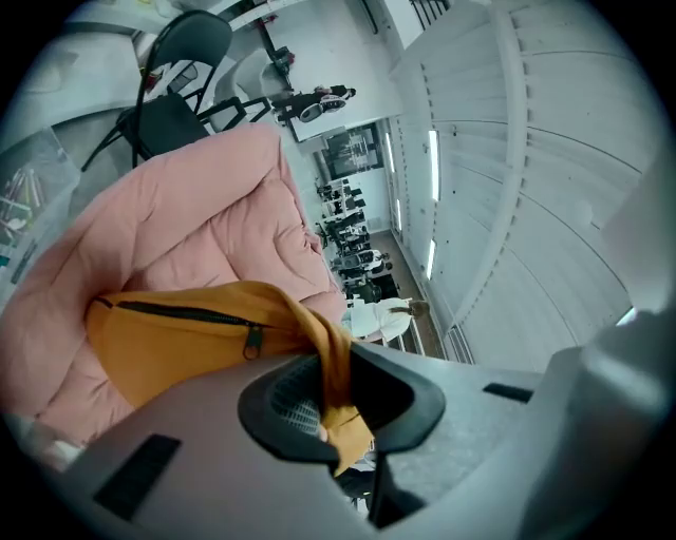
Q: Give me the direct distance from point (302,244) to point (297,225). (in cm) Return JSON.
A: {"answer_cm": 5.4}
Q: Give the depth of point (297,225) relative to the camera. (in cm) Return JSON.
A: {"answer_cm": 39.8}
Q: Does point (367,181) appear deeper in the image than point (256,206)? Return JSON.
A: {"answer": true}
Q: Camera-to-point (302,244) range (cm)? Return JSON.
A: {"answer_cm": 42.6}
